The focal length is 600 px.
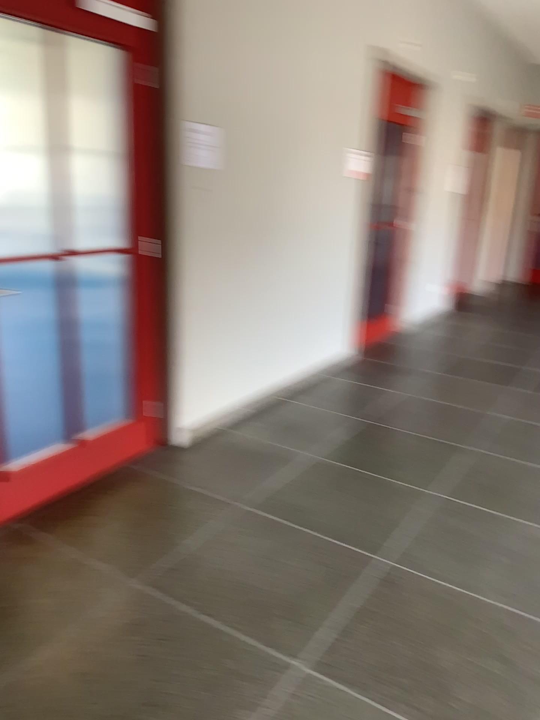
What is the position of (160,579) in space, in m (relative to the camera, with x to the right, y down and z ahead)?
(-0.41, 0.82, 2.23)

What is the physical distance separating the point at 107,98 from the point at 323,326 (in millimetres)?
2715

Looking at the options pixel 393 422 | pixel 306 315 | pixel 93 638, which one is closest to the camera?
pixel 93 638

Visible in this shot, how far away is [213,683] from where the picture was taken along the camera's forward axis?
1782mm

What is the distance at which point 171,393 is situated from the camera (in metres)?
3.35

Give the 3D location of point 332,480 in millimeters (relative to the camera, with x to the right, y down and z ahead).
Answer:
(308, 624, 3047)

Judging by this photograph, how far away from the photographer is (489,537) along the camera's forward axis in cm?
260

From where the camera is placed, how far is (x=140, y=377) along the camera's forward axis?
10.4 feet

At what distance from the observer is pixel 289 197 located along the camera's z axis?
13.4 feet

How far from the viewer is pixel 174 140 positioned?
9.79 ft

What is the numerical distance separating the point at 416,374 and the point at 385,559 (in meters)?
2.70

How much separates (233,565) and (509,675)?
102 cm

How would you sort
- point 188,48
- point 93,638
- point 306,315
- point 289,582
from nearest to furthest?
point 93,638, point 289,582, point 188,48, point 306,315

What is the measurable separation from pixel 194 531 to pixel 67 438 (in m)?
0.76

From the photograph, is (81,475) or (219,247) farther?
(219,247)

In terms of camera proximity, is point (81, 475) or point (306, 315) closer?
point (81, 475)

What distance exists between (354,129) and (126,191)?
8.59ft

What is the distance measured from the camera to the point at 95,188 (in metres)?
2.68

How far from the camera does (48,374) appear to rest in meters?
2.64

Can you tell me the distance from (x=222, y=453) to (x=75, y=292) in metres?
1.20

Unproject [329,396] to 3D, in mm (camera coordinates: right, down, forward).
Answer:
(416, 278, 4312)

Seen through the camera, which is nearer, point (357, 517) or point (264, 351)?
point (357, 517)

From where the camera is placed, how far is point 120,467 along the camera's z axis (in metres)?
3.06
